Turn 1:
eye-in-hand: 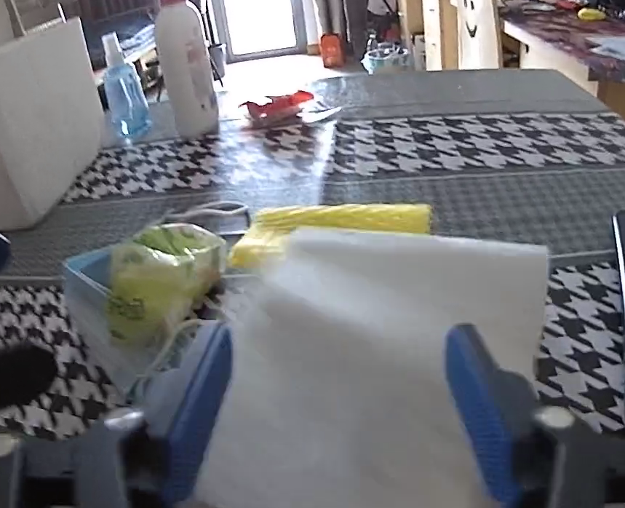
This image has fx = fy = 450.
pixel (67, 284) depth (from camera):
21.6 cm
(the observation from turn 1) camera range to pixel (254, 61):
357.9 cm
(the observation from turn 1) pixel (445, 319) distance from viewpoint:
15.0 cm
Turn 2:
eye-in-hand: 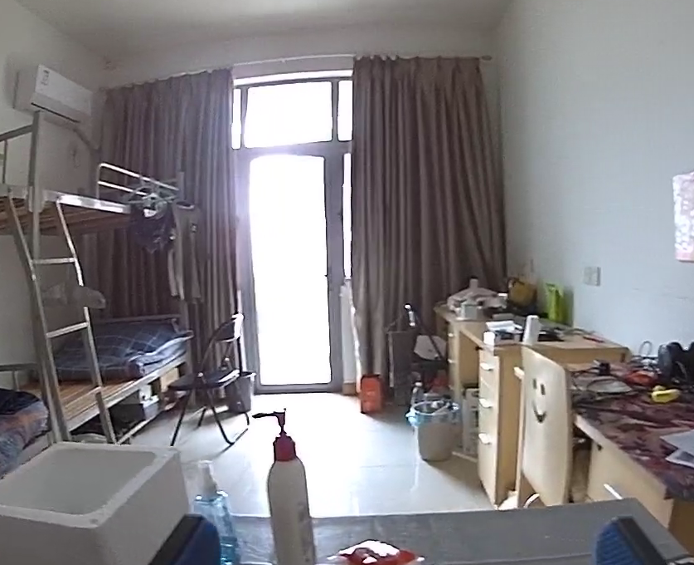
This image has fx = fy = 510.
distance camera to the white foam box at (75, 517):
31.9 cm
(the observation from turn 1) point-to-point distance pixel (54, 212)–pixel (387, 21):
288.6 cm
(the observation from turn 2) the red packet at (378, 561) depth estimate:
46.5 cm
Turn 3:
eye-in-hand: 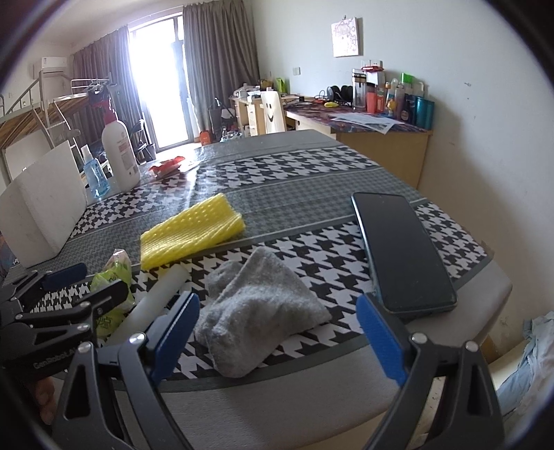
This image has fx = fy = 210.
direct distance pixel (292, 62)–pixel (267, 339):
238.3 cm
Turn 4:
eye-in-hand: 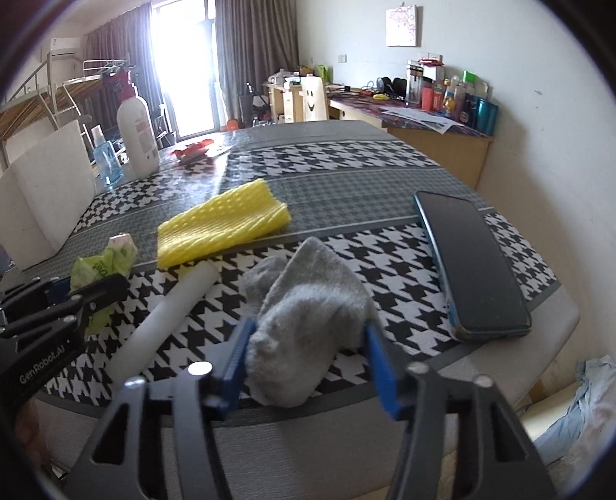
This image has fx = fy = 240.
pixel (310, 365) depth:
10.3 cm
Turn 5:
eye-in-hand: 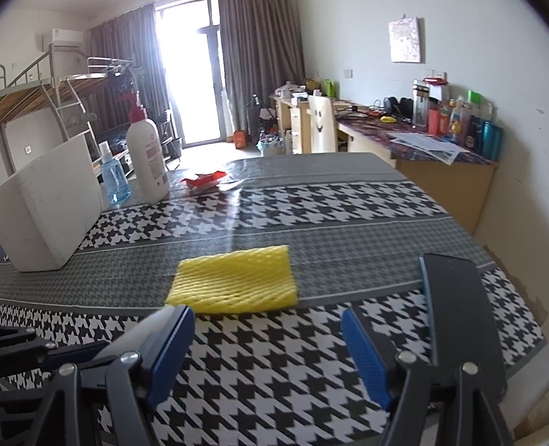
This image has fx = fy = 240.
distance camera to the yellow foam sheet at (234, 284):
19.1 cm
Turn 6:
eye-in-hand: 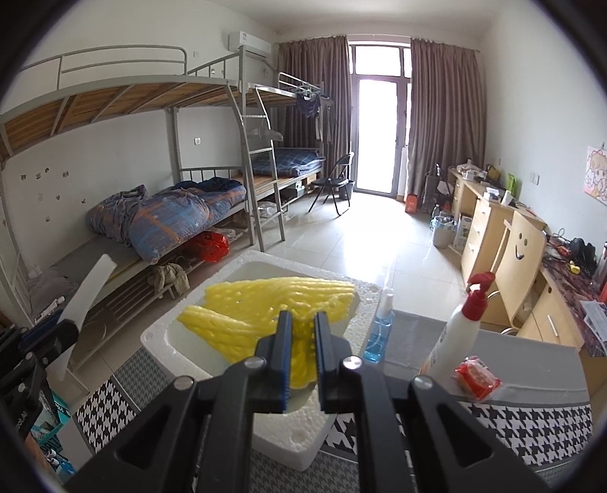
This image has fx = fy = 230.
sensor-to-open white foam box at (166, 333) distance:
17.0 cm
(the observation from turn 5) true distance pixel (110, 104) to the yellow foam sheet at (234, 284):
409.9 cm
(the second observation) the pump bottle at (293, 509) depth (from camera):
45.1 cm
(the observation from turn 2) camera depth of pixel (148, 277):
382.0 cm
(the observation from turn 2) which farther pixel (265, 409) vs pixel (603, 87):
pixel (265, 409)
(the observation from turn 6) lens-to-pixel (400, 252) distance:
200.4 cm
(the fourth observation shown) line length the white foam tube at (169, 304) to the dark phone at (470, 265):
20.3 cm
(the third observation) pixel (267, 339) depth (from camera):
11.6 cm
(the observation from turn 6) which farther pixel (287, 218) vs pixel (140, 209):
pixel (287, 218)
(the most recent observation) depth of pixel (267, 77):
283.7 cm
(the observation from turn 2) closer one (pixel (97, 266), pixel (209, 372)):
pixel (209, 372)
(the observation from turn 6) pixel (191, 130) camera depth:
205.7 cm
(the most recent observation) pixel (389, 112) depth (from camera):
275.0 cm
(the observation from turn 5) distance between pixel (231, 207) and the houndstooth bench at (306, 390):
25.1 cm
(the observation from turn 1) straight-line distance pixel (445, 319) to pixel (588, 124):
34.0 cm
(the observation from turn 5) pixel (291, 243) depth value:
25.3 cm
